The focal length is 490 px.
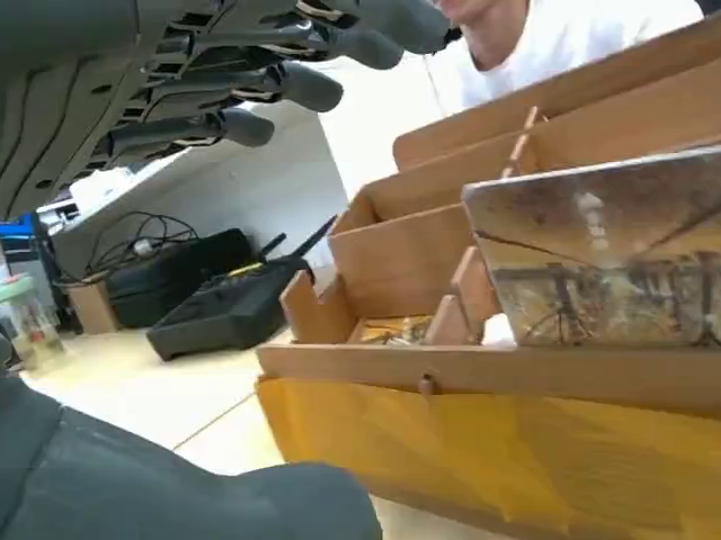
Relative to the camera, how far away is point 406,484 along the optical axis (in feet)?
0.606

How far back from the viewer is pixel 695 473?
0.388 ft

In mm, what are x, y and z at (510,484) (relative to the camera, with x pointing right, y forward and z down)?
(46, 154, 66)

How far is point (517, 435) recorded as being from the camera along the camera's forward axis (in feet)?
0.475

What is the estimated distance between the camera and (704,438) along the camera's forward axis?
113mm

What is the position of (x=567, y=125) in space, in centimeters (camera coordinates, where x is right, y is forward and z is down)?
(9.0, 22.1, -6.4)

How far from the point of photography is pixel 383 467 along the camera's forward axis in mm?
189

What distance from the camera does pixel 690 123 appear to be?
0.648 feet

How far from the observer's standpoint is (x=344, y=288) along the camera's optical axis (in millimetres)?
267

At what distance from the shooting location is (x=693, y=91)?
194 mm

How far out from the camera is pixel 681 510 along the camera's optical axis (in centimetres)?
12.4

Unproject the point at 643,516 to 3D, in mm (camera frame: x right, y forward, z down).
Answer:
(73, 131, 64)

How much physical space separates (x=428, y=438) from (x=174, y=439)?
229 mm
